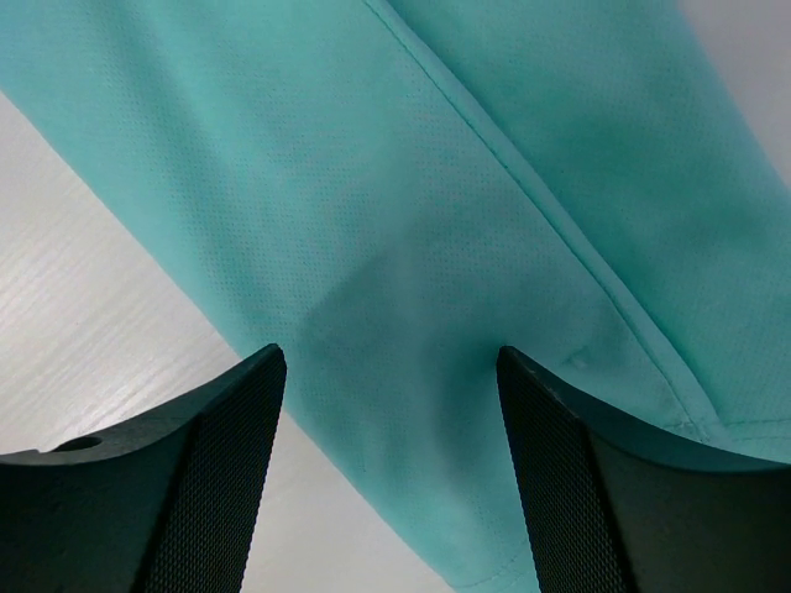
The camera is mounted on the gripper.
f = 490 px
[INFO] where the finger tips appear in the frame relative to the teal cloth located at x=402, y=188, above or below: below
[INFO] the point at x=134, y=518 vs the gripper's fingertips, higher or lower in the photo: lower
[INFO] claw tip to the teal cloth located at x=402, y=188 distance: 5 centimeters
